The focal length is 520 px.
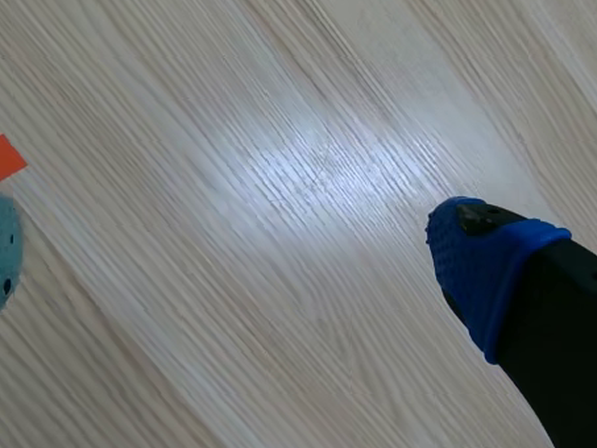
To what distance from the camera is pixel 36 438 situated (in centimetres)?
23.9

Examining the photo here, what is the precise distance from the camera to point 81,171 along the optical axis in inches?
9.88

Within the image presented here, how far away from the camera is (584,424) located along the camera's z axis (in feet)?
0.259

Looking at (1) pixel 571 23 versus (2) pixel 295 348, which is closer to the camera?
(2) pixel 295 348

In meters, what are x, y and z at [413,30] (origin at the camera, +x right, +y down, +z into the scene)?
(0.071, -0.120, 0.317)

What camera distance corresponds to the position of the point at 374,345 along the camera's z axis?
0.981 feet

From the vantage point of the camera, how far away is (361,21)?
306 millimetres

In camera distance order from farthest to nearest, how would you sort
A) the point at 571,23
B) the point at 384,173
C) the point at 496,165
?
the point at 571,23 > the point at 496,165 > the point at 384,173

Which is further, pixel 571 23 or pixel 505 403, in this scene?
pixel 571 23

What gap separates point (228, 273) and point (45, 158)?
108 mm

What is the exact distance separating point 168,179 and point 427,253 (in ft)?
0.518

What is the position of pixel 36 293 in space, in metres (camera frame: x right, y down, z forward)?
(-0.126, 0.033, 0.242)

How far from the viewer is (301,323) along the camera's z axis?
285mm

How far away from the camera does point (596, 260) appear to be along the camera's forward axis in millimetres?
83

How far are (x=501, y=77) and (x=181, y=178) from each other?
0.715ft

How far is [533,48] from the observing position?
346 mm

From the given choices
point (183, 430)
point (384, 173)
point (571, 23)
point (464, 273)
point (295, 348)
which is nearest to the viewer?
point (464, 273)

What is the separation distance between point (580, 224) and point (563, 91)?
0.298ft

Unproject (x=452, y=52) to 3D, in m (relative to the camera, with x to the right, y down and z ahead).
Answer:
(0.097, -0.109, 0.326)

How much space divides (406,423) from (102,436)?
0.167 m

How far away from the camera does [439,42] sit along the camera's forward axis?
323 mm

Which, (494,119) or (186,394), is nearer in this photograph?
(186,394)

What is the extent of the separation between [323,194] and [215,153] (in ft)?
0.213
